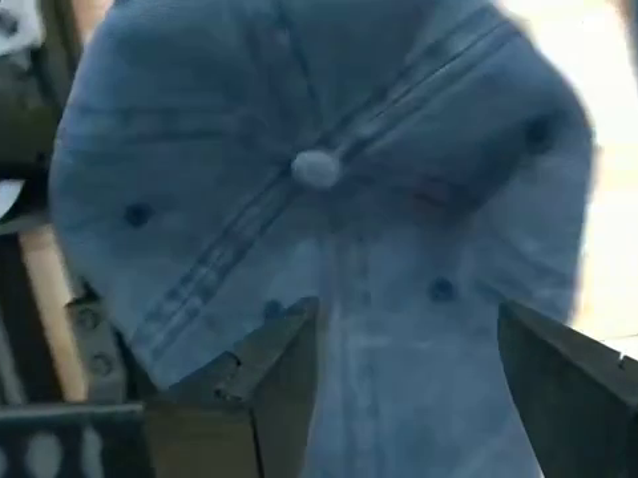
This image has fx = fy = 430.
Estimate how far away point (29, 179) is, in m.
0.163
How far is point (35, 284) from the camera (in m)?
0.198
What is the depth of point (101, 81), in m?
0.129
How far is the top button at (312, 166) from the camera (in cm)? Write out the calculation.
True size: about 1.7 cm
Endpoints: (295, 158), (338, 179)
Size in the image = sqrt((338 - 295)^2 + (179 - 158)^2) = 48 px
Distance = focal length * true size / size in the image = 430 * 1.7 / 48 = 15.2 cm
